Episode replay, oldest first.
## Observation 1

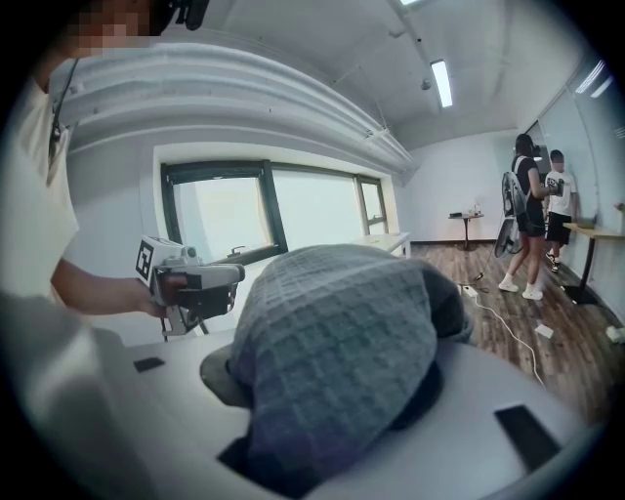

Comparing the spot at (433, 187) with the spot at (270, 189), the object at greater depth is the spot at (433, 187).
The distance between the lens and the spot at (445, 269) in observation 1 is one hundred ninety-five centimetres.
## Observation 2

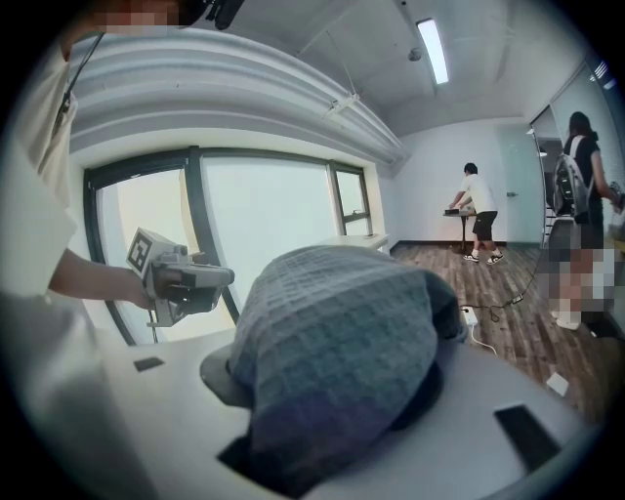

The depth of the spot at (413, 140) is two hundred forty-five centimetres.
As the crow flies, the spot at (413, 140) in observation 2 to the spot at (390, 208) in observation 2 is one hundred sixty-nine centimetres.
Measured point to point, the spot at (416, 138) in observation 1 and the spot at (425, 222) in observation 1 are two hundred twenty-two centimetres apart.
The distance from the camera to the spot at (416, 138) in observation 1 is two hundred eighty-one centimetres.
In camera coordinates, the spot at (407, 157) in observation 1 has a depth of two hundred thirty-seven centimetres.
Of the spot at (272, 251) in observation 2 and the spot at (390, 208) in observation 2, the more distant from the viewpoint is the spot at (390, 208) in observation 2.
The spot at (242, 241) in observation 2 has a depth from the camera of one hundred twenty-seven centimetres.
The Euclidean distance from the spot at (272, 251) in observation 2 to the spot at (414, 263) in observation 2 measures two hundred twenty-eight centimetres.
